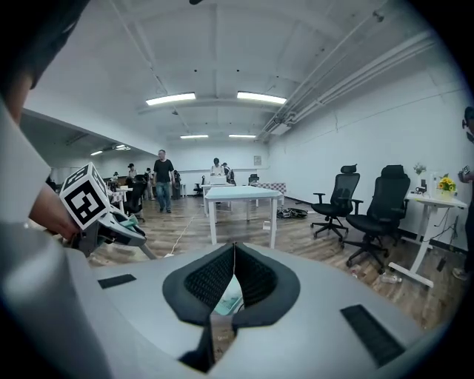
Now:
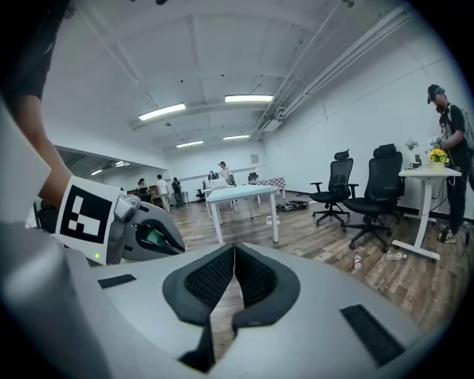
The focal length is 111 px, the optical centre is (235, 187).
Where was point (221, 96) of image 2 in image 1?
[233, 92]
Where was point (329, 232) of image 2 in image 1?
[326, 246]
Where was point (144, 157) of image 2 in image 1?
[145, 143]
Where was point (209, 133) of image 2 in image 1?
[215, 128]
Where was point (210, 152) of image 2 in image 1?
[214, 148]
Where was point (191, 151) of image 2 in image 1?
[194, 144]
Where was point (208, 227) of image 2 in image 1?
[202, 224]
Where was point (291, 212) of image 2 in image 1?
[289, 219]
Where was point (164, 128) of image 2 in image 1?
[170, 116]
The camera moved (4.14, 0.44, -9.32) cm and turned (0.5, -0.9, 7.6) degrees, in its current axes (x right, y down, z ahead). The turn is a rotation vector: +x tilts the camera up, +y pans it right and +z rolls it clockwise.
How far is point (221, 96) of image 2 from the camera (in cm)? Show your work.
Same point in image 1: (233, 92)
Lens distortion: too large to triangulate
Estimated depth ≈ 290.7 cm
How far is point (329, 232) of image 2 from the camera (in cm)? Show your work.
Same point in image 1: (326, 246)
Lens distortion: too large to triangulate
Estimated depth ≈ 119.9 cm
